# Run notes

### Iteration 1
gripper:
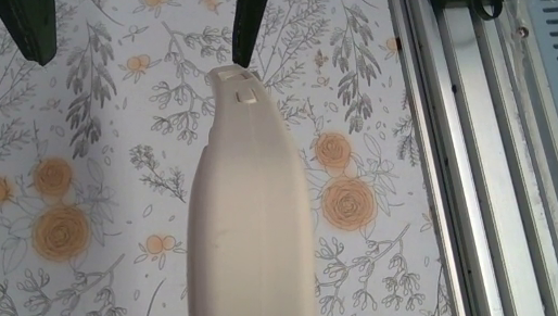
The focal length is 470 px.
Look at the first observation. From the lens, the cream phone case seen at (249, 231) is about 6.3 centimeters away.

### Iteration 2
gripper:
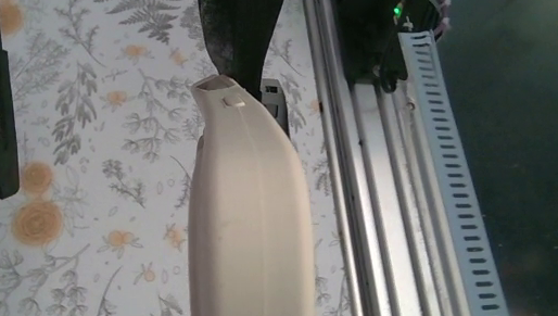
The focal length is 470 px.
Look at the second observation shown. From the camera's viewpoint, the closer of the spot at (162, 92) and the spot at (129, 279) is the spot at (129, 279).
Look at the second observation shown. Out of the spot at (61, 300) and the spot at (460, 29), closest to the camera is the spot at (61, 300).
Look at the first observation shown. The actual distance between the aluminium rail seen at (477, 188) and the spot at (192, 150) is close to 21.3 centimeters.
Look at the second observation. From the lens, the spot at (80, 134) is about 41.4 centimeters away.
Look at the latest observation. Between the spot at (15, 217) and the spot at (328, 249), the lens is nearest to the spot at (15, 217).
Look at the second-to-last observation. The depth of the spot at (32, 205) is 31.4 centimeters.
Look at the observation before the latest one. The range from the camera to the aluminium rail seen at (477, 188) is 36.1 centimeters.
